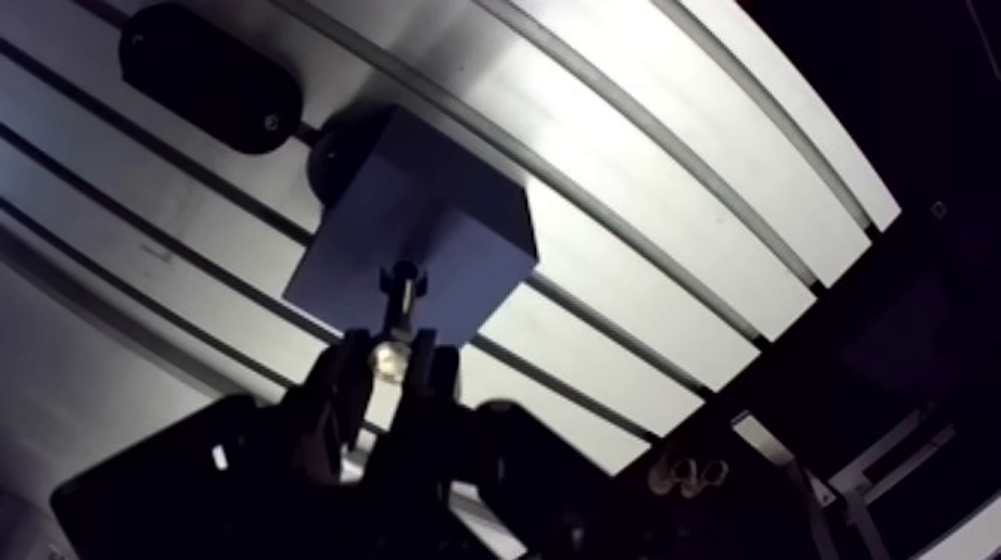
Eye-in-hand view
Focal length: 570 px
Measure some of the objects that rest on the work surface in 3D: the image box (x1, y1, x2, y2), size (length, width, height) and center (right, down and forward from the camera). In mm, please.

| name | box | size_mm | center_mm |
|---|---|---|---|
| black oval plate | [119, 4, 302, 153] | [103, 44, 15] | [-136, -96, 228] |

